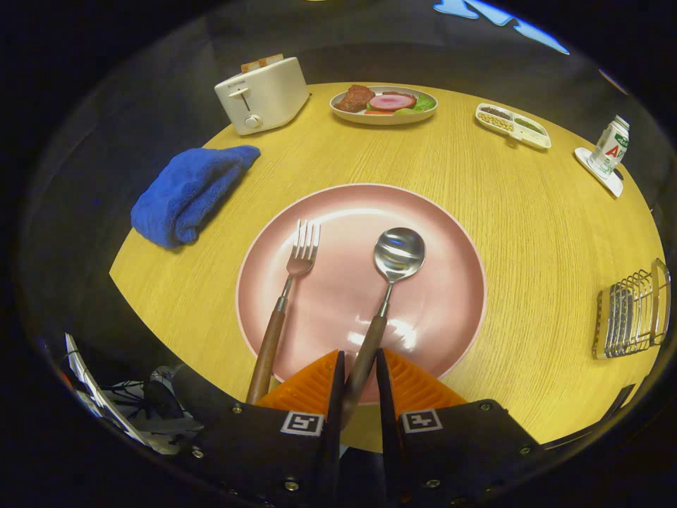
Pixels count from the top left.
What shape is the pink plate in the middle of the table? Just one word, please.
Round
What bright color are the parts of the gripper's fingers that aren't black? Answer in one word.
Orange
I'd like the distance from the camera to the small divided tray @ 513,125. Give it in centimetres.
26.2 centimeters
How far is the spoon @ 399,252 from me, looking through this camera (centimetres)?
17.0 centimeters
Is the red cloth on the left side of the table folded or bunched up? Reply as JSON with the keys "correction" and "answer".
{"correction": "The cloth on the left is blue, not red.", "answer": "bunched up"}
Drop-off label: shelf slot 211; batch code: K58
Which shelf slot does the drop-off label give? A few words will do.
Shelf slot 211
